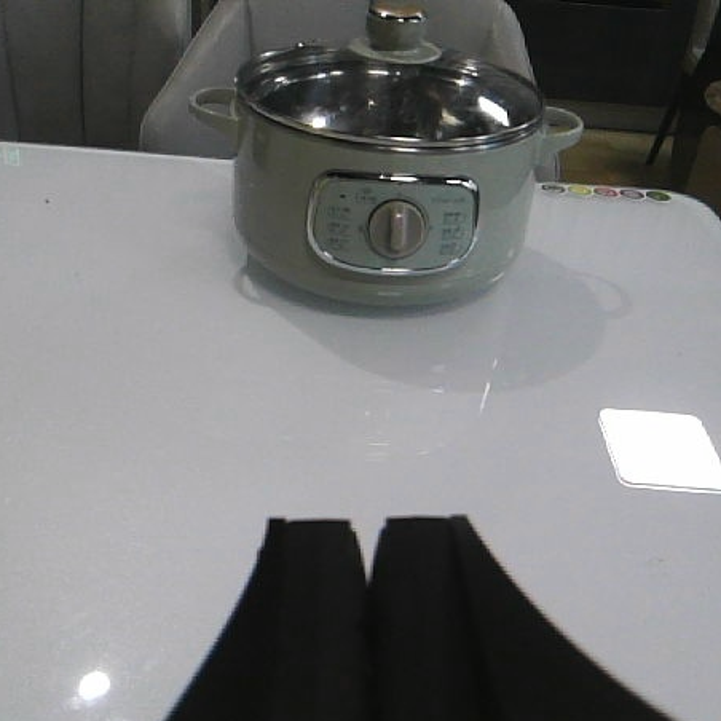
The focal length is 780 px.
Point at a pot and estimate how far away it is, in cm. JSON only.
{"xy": [391, 150], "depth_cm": 51.8}
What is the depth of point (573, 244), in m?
0.735
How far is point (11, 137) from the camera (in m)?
1.491
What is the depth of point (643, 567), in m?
0.419
